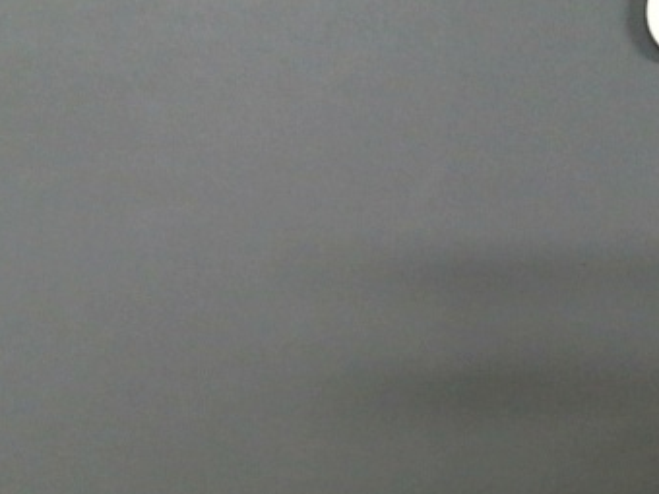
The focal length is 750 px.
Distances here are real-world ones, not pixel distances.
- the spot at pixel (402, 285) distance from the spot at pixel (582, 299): 140 millimeters
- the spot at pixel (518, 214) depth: 568 millimeters
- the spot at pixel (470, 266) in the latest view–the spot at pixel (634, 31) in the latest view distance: 197 millimeters
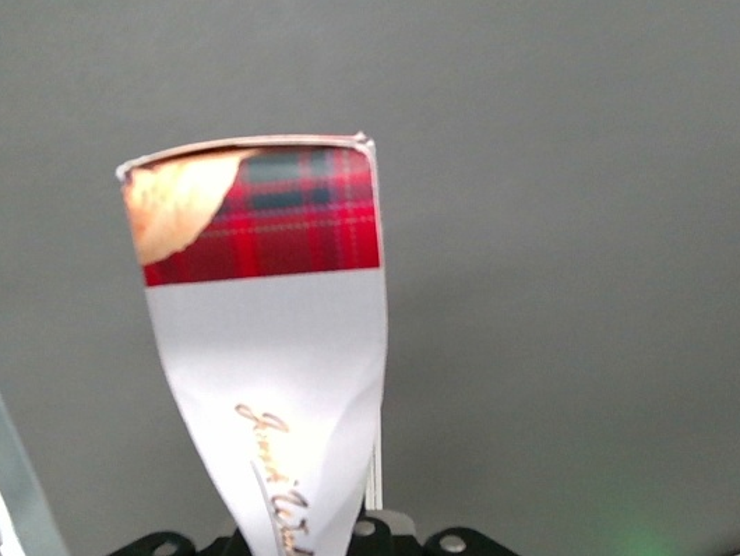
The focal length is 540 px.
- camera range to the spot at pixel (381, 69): 431 millimeters
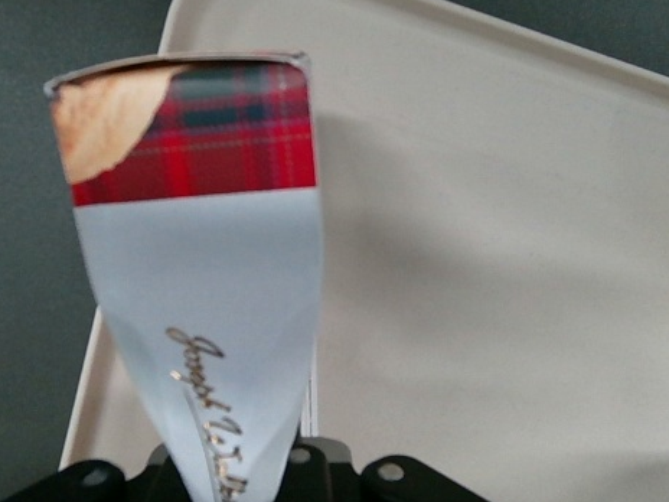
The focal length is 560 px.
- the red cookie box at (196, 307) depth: 91 millimeters
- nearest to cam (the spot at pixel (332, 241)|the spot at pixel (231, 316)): The spot at pixel (231, 316)
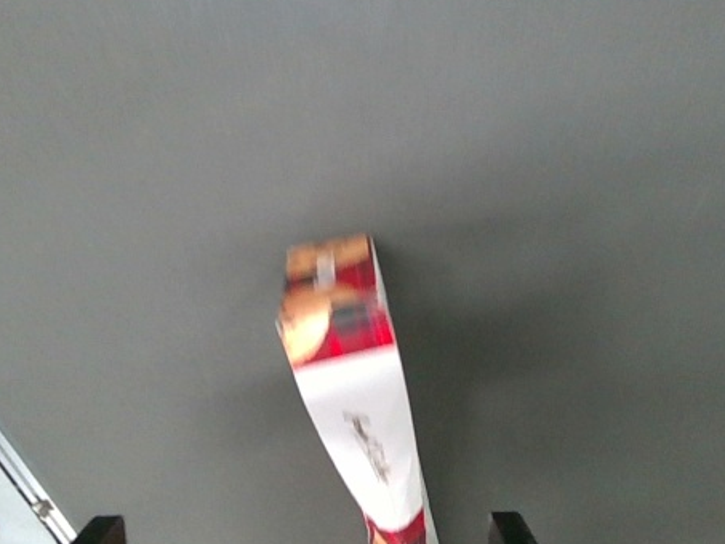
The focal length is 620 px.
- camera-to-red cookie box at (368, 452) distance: 230 millimeters
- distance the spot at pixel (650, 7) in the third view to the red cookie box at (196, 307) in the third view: 236 millimeters
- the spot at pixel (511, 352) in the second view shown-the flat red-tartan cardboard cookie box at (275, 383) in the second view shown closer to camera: The flat red-tartan cardboard cookie box at (275, 383) in the second view shown
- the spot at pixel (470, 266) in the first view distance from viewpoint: 579 millimeters
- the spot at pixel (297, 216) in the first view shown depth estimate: 575 millimeters
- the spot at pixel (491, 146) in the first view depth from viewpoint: 557 millimeters
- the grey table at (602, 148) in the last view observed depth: 284 millimeters
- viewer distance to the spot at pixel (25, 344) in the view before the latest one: 207 millimeters
